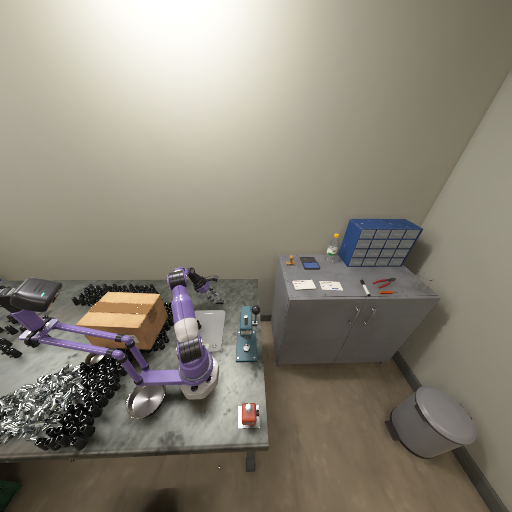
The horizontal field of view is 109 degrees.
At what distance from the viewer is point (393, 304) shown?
1.08 meters

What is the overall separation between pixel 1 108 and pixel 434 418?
2686 mm

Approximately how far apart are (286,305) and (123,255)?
1.26m

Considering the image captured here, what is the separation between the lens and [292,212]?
1.24 meters

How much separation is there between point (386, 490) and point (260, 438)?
1073 millimetres

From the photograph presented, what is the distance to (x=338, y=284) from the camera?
1.14 meters

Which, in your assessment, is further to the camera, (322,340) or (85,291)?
(322,340)

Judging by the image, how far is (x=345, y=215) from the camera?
126.5 centimetres

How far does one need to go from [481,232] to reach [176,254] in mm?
1877

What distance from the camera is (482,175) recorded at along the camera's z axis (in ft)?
3.23

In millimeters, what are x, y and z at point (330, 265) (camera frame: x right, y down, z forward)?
(534, 68, 1307)

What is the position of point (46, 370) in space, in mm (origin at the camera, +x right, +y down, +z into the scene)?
(-825, 451, 718)

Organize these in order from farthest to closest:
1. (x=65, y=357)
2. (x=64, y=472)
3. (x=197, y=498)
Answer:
(x=64, y=472), (x=197, y=498), (x=65, y=357)

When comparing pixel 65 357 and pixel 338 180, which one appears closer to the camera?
pixel 65 357

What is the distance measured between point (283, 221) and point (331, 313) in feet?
2.20

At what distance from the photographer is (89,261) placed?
1401 millimetres

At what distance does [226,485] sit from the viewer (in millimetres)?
992

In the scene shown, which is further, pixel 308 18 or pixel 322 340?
pixel 322 340

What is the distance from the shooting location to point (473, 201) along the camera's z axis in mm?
1022

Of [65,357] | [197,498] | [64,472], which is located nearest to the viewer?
[65,357]

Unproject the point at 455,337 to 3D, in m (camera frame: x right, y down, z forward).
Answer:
(1.217, 0.497, 1.112)

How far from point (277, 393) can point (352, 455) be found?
1.719ft

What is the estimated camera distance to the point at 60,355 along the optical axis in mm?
766
